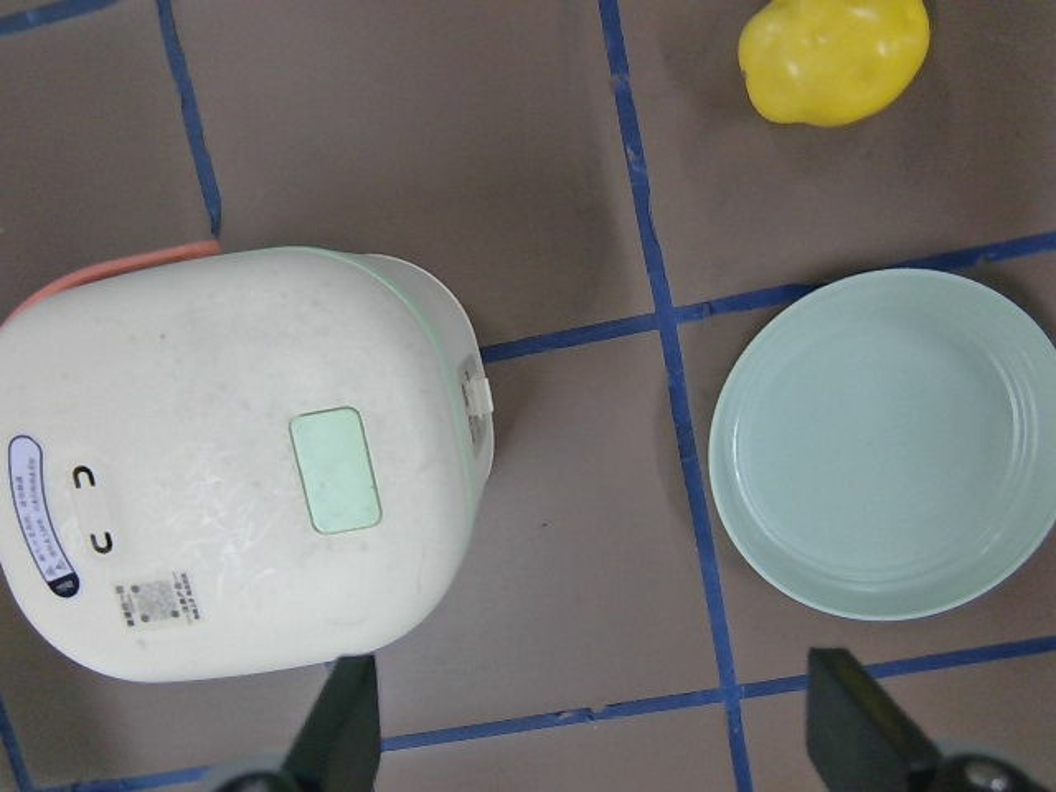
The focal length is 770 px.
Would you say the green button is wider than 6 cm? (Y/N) N.
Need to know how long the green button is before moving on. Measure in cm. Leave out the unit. 4.4
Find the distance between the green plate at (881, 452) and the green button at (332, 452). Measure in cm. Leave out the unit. 32.2
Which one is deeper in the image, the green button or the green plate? green plate
